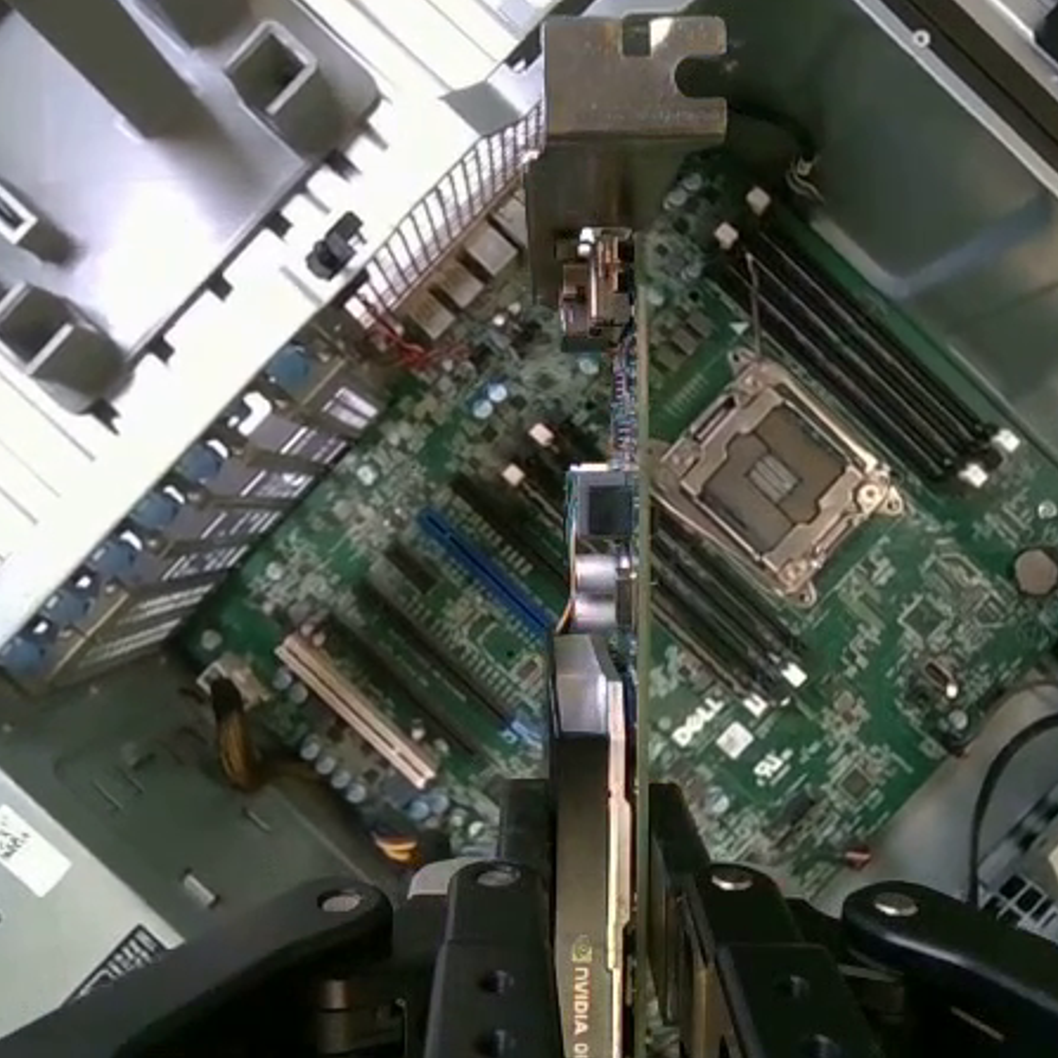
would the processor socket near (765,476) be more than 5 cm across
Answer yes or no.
yes

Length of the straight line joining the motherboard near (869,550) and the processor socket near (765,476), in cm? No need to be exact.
around 6 cm

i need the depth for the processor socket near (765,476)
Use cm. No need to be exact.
around 41 cm

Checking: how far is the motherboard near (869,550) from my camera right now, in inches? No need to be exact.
around 16 in

